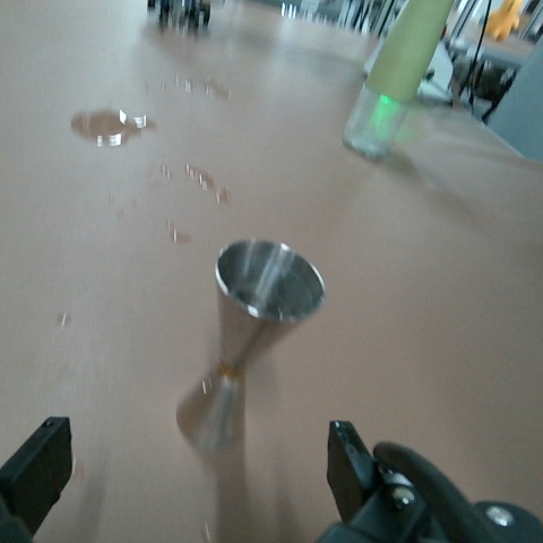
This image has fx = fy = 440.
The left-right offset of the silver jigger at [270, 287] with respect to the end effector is 3.0 centimetres to the right.
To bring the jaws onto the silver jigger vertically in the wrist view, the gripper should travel 5.4 centimetres up.
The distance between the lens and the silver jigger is 19.7 centimetres.
